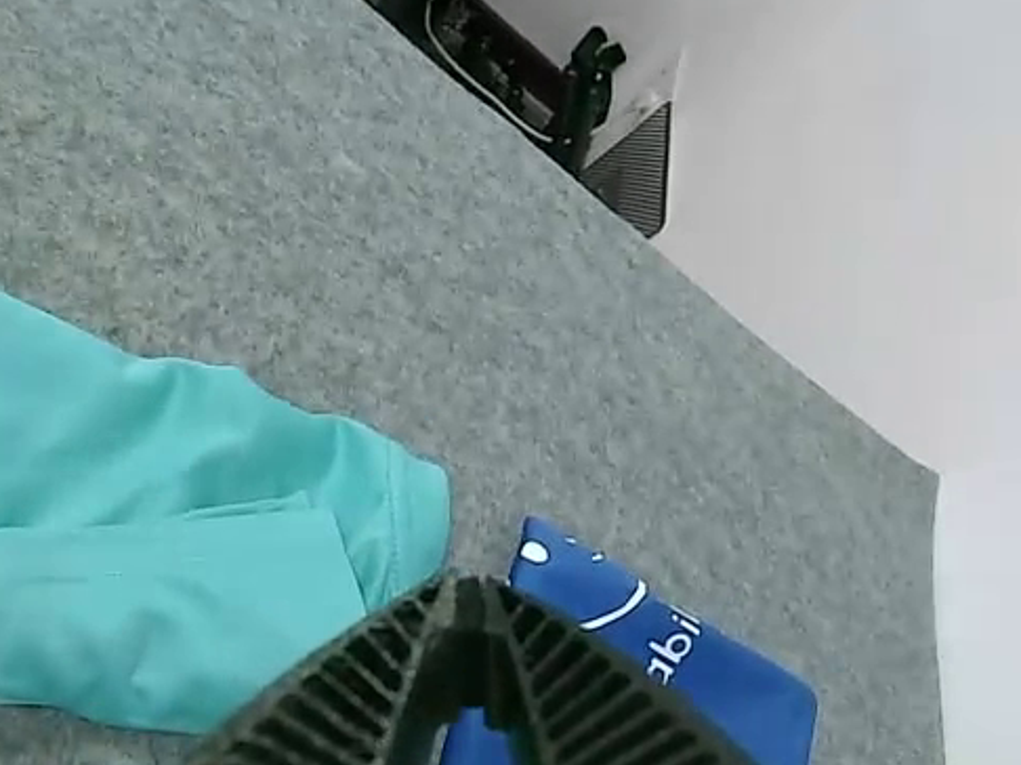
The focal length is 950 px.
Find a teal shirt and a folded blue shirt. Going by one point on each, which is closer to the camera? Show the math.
Teal shirt: at (141, 557), depth ≈ 31.0 cm
Folded blue shirt: at (742, 715), depth ≈ 45.0 cm
Depths: 31.0 < 45.0
Answer: teal shirt
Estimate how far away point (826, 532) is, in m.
0.605
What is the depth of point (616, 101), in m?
1.748
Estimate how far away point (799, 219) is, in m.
1.100
